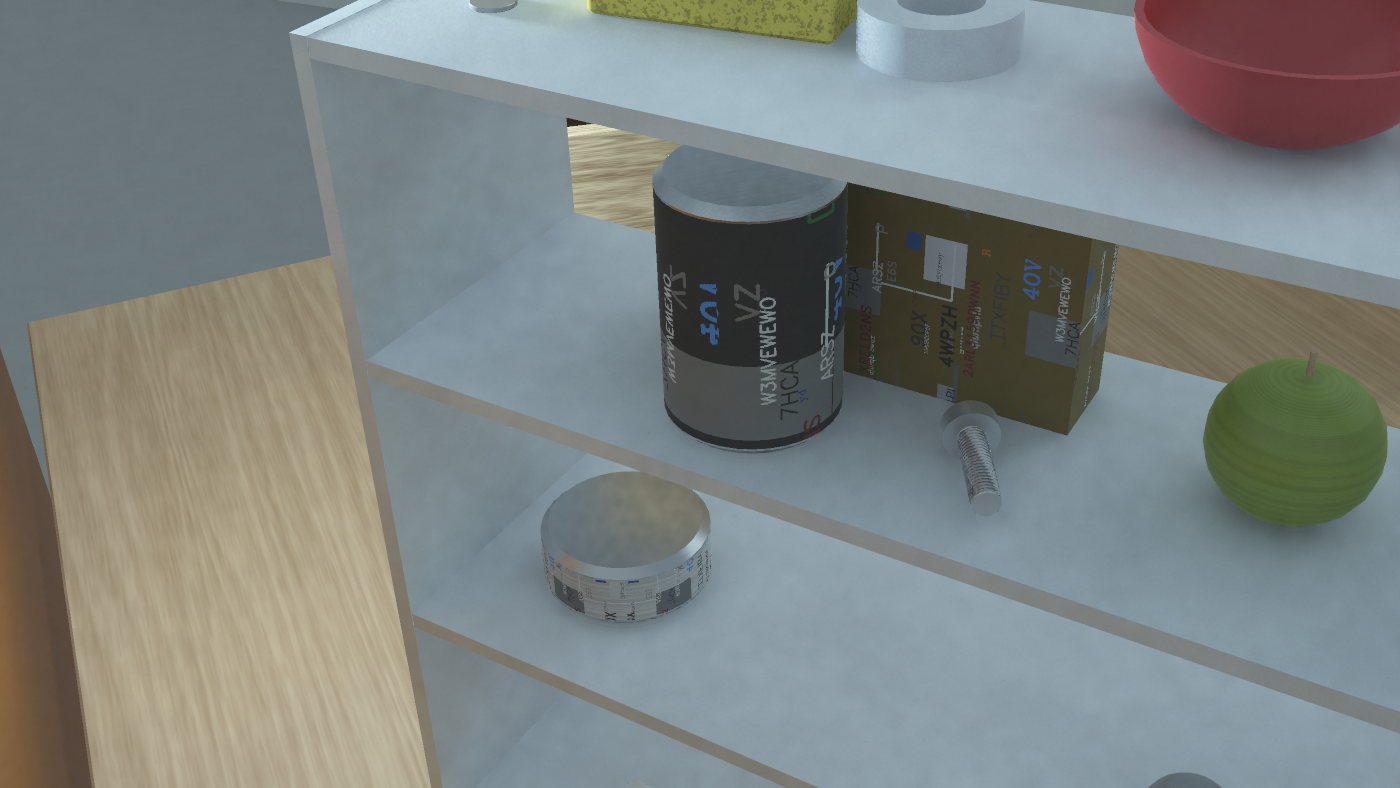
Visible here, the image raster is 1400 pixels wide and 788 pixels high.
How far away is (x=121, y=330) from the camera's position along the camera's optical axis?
1.31m

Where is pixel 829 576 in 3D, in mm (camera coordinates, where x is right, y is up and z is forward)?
(65, -92, 779)

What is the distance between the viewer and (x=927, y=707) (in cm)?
70.2

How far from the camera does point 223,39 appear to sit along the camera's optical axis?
422.2cm

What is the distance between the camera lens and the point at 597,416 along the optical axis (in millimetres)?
641

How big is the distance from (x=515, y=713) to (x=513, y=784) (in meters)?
0.04

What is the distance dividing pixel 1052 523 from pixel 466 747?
40.4 centimetres

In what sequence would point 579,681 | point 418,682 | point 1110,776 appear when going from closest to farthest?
point 1110,776
point 579,681
point 418,682

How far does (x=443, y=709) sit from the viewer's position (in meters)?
0.81

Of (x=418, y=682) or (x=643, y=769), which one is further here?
(x=643, y=769)

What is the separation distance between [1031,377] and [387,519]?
0.31 m

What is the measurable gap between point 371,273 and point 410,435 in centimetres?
9.1

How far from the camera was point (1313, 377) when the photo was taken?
1.788 feet

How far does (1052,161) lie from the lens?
0.49m

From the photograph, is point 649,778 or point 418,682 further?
point 649,778

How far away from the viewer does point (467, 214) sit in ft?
2.35

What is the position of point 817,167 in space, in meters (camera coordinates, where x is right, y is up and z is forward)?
(0.038, 0.074, 0.503)
